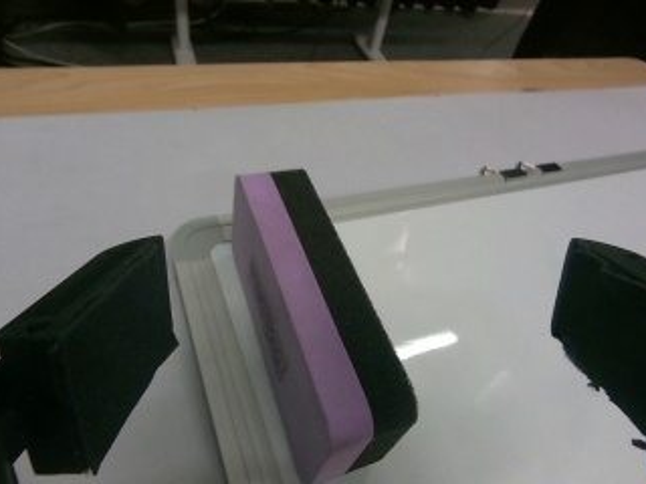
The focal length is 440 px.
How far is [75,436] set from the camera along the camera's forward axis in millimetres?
66

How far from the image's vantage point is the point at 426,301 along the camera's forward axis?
20.8cm

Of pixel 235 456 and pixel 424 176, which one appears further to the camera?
pixel 424 176

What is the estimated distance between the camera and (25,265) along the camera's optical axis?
0.640 feet

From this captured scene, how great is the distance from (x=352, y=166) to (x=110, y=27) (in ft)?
5.391

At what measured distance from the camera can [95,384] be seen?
69 millimetres

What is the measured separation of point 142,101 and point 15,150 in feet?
0.324

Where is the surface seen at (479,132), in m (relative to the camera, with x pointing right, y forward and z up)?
(0.120, 0.337, 0.085)

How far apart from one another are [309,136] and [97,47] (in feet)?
4.948

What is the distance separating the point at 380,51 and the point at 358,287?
190.2 cm

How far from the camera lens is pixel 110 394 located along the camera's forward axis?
7.3 centimetres

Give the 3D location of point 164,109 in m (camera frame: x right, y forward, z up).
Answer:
(-0.106, 0.290, 0.088)

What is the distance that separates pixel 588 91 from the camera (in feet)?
1.383

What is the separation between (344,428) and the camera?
0.375 feet

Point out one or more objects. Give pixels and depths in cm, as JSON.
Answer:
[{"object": "eraser", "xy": [317, 333], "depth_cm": 12.9}]

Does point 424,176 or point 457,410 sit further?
point 424,176

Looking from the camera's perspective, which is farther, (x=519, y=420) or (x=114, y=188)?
(x=114, y=188)

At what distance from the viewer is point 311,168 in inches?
10.77
